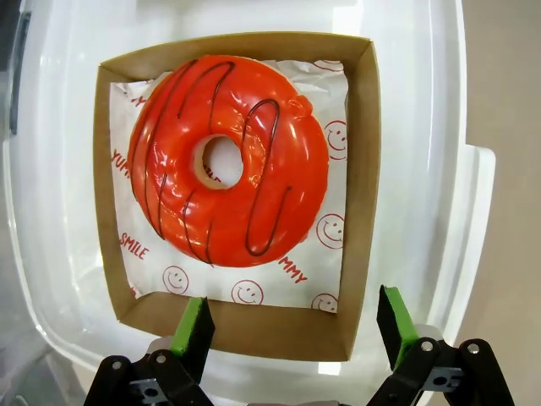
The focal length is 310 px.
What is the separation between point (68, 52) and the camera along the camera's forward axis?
6.43 inches

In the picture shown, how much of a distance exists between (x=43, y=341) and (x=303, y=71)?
11.28 inches

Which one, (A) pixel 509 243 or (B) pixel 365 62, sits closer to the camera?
(B) pixel 365 62

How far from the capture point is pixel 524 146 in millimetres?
124

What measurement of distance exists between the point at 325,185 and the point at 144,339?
0.553ft

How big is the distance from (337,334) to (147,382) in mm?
97

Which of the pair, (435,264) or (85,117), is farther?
(85,117)

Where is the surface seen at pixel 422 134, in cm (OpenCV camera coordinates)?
(7.3, -3.5, 13.2)

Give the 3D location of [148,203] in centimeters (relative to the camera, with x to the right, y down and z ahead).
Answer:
(-5.5, -0.2, 13.0)

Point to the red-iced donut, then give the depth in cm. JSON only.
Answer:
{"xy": [229, 161], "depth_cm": 14.8}

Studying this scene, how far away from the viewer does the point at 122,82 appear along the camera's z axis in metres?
0.138

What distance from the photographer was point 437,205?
0.132 metres

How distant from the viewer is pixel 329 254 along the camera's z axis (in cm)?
15.2

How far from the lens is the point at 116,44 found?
0.156m

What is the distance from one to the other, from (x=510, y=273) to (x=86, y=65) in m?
0.297

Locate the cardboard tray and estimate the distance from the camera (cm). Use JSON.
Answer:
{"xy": [363, 169], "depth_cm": 12.4}

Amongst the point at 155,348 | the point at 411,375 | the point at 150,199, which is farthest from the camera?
the point at 150,199

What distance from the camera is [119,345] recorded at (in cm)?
19.8

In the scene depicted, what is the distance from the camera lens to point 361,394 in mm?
160
